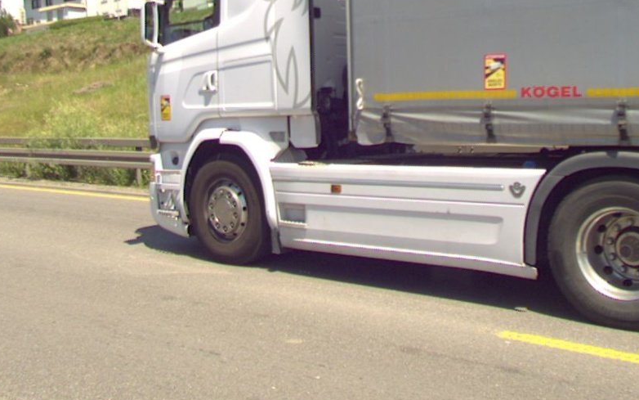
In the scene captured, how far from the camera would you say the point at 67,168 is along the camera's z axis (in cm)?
1627

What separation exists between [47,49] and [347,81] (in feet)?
247

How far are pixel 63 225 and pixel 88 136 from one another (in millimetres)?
6280

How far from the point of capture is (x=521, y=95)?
562 centimetres

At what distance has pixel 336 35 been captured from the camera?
668cm

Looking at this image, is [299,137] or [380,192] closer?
[380,192]

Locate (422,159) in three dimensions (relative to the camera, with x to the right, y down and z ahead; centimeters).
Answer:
(84, -32, 667)

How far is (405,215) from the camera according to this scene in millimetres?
6307

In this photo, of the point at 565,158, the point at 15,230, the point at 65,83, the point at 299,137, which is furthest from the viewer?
the point at 65,83

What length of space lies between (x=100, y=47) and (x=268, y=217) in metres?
68.0

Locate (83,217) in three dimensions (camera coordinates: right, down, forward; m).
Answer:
(-3.38, 0.24, 11.72)

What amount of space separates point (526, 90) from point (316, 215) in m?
2.16

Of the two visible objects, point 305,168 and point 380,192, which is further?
point 305,168

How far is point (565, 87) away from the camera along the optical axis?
539 cm

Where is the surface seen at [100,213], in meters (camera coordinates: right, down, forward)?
(-3.25, 0.18, 12.11)

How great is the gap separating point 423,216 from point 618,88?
174cm

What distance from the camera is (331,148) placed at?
6.75 metres

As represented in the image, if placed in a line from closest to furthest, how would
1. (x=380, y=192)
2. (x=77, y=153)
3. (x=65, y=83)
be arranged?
1. (x=380, y=192)
2. (x=77, y=153)
3. (x=65, y=83)

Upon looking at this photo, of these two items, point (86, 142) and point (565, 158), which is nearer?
point (565, 158)

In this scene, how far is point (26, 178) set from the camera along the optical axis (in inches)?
704

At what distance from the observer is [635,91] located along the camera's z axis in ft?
16.8

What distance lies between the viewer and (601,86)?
5.23m

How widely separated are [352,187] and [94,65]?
66.6 metres
